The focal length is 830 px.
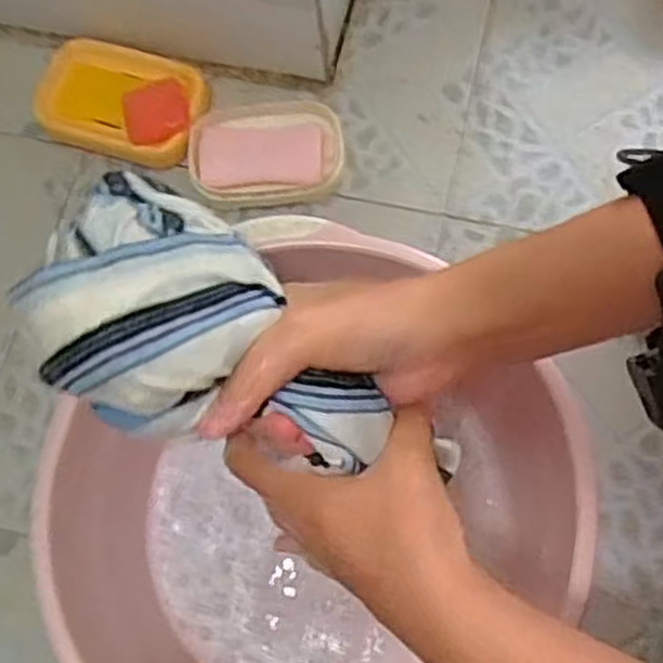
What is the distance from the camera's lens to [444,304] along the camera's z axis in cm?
33.6

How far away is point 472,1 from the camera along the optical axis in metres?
0.686

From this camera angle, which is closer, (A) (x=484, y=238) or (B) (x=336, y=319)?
(B) (x=336, y=319)

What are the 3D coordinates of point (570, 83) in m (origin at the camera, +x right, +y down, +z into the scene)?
(0.194, -0.201, 0.658)

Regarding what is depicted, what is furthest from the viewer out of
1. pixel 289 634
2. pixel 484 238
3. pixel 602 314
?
pixel 484 238

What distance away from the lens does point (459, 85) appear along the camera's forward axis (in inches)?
26.27

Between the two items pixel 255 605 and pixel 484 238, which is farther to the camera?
pixel 484 238

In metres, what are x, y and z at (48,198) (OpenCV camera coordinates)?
(-0.226, -0.106, 0.664)

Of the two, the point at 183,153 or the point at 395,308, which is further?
the point at 183,153

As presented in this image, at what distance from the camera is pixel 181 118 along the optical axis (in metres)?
0.639

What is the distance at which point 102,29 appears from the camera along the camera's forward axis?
675mm

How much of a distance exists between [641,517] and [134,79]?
50.4cm

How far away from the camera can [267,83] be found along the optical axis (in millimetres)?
674

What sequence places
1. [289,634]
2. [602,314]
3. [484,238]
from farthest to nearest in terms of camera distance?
[484,238] > [289,634] > [602,314]

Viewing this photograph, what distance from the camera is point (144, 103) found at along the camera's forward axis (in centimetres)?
63.8

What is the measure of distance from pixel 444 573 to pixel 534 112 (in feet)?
1.455

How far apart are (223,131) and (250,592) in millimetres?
339

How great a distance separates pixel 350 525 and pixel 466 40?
0.475 meters

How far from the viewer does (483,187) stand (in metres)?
0.641

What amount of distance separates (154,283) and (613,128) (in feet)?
1.510

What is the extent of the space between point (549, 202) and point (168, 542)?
0.375 m

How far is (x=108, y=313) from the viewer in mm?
318

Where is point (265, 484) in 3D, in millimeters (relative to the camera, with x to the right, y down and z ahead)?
(-30, 70, 386)
